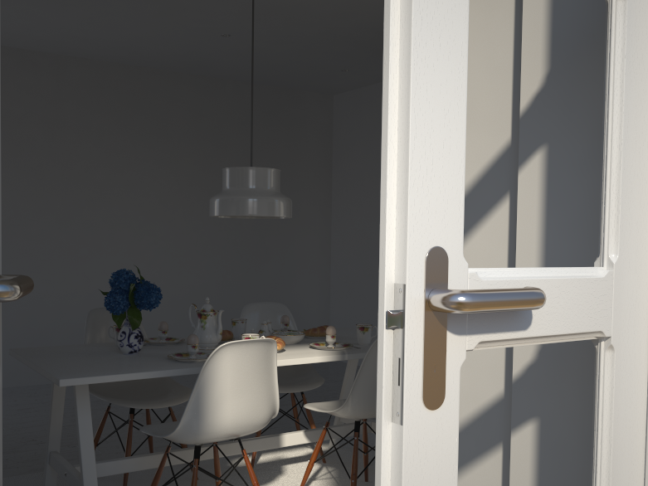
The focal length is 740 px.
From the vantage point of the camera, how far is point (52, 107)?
18.7 feet

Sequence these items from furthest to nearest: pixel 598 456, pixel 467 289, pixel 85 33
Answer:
1. pixel 85 33
2. pixel 598 456
3. pixel 467 289

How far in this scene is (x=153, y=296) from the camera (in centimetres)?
298

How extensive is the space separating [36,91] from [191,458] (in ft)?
11.9

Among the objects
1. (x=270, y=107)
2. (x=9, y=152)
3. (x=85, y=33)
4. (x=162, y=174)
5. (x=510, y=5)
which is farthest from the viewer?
(x=270, y=107)

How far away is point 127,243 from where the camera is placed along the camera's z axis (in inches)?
238

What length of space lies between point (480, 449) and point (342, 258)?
17.6ft

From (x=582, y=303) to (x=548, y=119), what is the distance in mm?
511

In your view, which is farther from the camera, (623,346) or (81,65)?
(81,65)

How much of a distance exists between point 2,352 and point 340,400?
331cm

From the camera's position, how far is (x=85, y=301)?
5.85m

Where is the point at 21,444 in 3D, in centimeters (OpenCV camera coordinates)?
(-167, 112, 398)

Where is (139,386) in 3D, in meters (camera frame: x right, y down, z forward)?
(-0.91, 0.71, 3.57)

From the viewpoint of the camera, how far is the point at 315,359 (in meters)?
3.05

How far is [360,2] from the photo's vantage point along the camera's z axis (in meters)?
4.46

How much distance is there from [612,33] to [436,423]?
2.28 feet

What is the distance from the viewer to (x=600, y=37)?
143cm

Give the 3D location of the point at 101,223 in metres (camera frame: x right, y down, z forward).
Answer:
(-1.80, -0.16, 5.93)

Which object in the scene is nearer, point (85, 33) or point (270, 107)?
point (85, 33)

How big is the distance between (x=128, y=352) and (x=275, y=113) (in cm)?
420

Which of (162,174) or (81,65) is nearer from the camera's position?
(81,65)

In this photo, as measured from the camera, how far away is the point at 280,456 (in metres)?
3.83

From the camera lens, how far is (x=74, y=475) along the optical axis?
277cm
